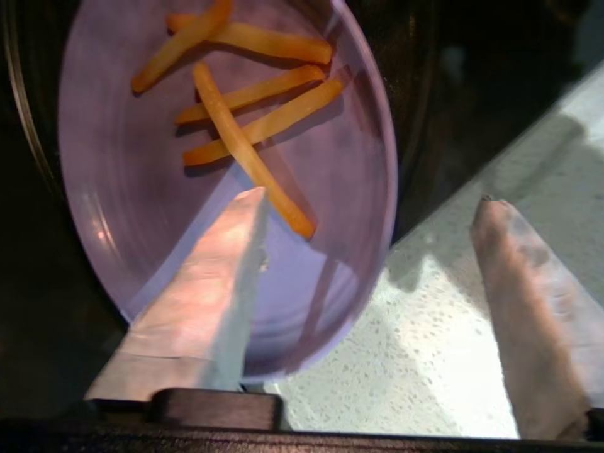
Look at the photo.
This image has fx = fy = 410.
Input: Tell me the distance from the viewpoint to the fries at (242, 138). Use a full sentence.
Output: The camera is separated from the fries at (242, 138) by 17.2 cm.
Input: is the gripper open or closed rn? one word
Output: Open
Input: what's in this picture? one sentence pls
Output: A robot gripper with two fingers wrapped in silvery material is over a purple dish holding several orange fry-like sticks, with a black surface and a speckled light countertop around it.
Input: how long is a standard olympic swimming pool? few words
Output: 50 metres
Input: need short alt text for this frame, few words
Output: Gripper above fries on purple plate
